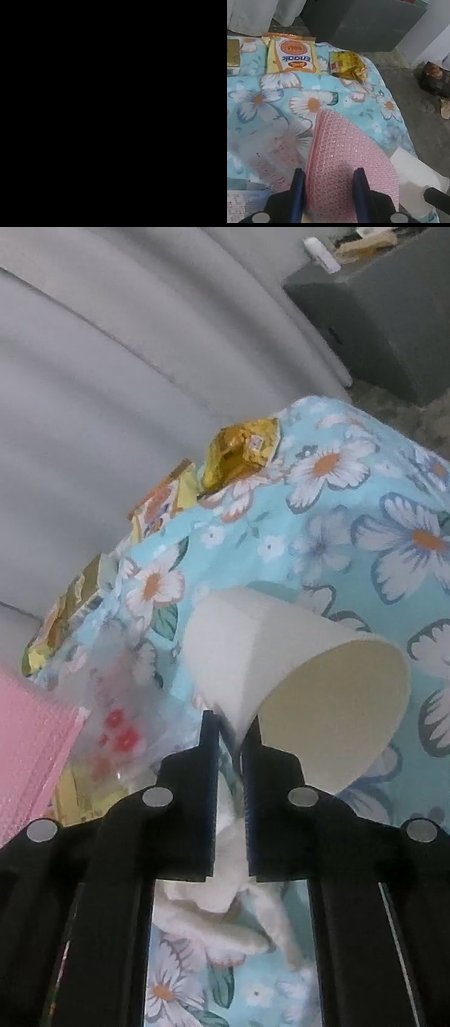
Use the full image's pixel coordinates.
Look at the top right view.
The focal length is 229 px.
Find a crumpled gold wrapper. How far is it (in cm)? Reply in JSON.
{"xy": [348, 67], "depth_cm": 34.5}
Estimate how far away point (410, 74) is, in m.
1.356
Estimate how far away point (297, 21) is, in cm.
116.8
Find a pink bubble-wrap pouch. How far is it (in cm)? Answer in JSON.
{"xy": [344, 154], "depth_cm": 12.9}
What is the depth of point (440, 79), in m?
1.247
